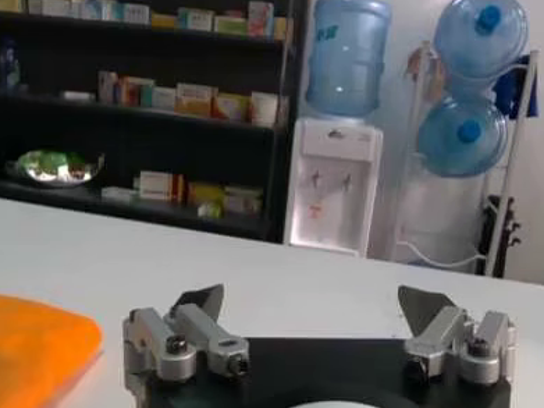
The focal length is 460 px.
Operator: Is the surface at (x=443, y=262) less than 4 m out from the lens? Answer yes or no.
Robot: Yes
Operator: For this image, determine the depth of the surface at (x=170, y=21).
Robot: Roughly 1.81 m.
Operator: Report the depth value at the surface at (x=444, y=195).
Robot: 1.88 m, roughly.
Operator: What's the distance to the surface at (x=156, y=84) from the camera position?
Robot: It's about 1.99 m away.
